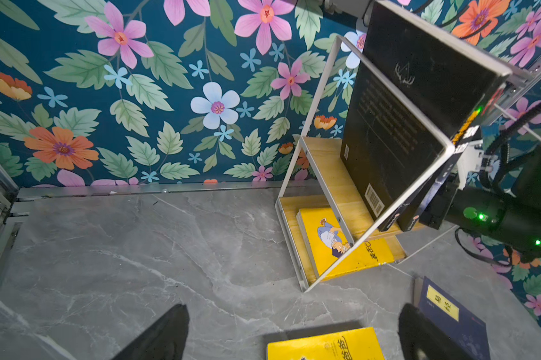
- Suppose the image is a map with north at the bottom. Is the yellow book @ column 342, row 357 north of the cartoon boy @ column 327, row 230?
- yes
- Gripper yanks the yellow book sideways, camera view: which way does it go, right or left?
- left
